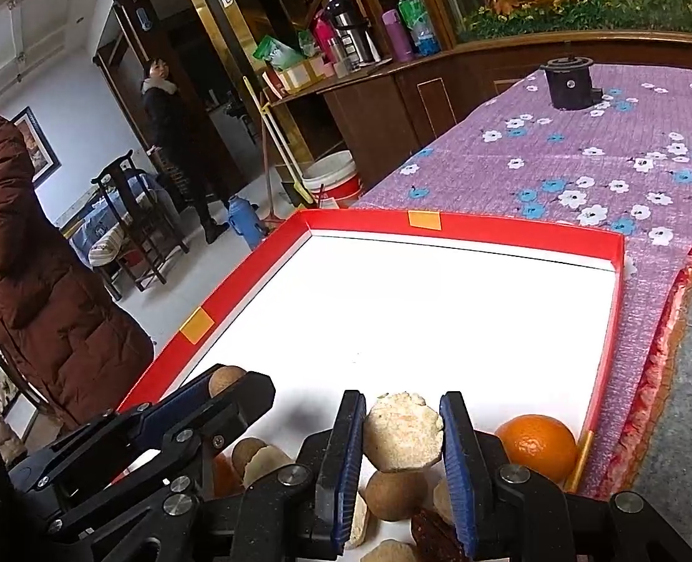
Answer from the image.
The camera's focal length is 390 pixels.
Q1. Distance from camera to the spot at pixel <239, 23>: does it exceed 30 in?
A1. yes

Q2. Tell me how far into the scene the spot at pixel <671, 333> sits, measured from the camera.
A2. around 5.3 in

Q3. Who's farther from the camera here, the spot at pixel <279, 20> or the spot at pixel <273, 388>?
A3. the spot at pixel <279, 20>

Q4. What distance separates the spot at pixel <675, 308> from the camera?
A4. around 5.6 in

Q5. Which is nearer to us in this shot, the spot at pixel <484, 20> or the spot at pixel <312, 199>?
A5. the spot at pixel <484, 20>

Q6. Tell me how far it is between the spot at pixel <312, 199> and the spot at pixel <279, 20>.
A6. around 43.6 in

